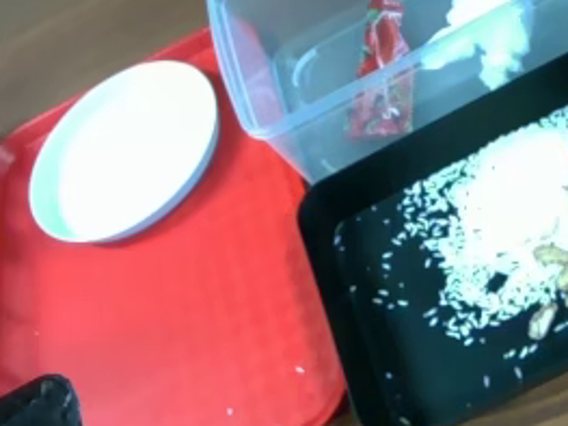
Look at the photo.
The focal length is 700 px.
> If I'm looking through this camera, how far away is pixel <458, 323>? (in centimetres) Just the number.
42.6
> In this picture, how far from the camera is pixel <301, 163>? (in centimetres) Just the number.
48.7
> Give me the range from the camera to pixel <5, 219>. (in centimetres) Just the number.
68.5
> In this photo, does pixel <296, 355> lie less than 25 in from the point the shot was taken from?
yes
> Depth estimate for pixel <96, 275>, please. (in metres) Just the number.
0.595
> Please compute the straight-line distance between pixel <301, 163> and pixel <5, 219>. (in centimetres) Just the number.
32.7
